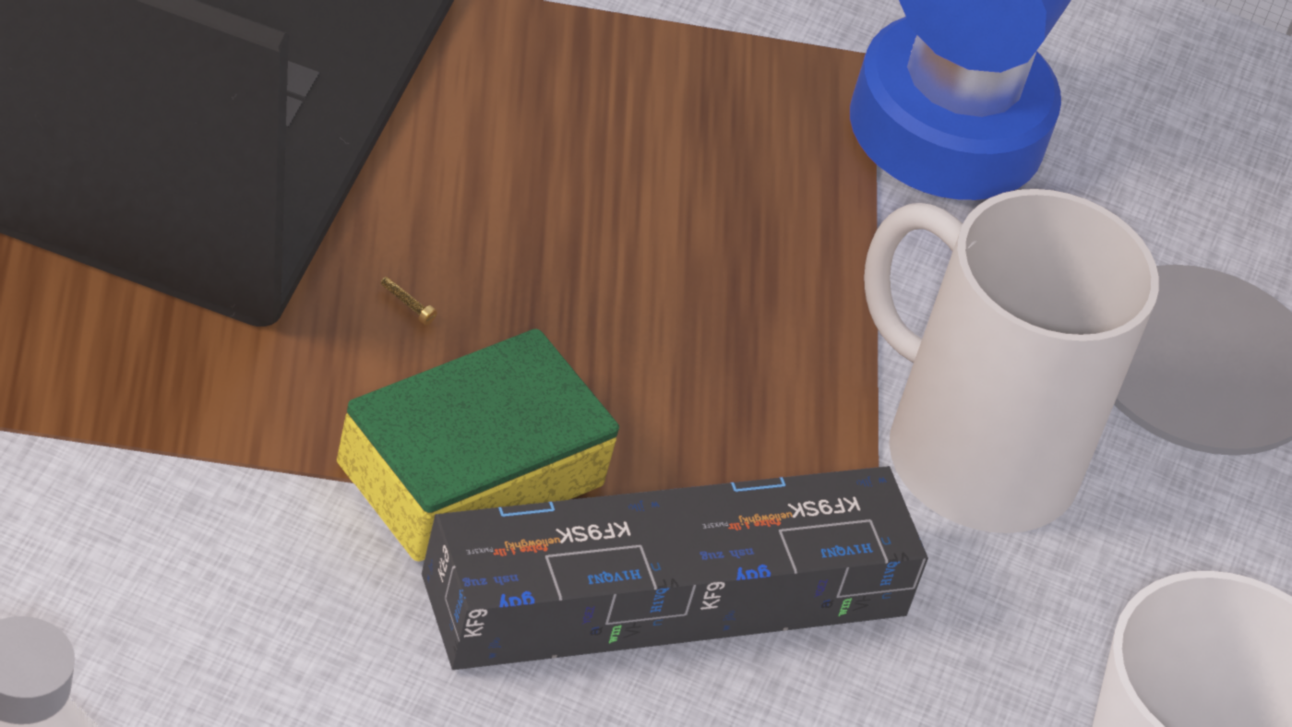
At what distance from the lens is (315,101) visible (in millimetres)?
1630

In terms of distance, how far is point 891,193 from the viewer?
1.677 meters

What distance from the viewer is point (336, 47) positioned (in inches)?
65.08

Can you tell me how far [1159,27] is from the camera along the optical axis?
178.0 centimetres

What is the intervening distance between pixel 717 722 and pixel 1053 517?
176 mm

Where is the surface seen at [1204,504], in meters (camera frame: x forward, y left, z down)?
(1.592, -0.218, 0.055)

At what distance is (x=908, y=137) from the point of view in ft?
5.438

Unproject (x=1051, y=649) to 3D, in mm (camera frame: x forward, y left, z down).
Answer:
(1527, -152, 107)

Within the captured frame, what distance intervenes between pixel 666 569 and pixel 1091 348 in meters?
0.176

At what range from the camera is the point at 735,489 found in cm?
150.0

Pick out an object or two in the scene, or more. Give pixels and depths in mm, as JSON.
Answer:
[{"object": "coaster", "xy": [1213, 365], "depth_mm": 1639}, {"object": "mug", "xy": [1000, 376], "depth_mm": 1502}]

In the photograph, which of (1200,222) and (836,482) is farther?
(1200,222)

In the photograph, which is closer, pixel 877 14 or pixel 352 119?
pixel 352 119

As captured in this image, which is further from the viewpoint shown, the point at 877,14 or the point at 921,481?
the point at 877,14

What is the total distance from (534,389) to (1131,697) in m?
0.269

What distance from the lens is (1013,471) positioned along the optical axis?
153.5 centimetres

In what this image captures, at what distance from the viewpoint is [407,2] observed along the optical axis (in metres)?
1.679

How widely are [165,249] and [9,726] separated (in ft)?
1.207
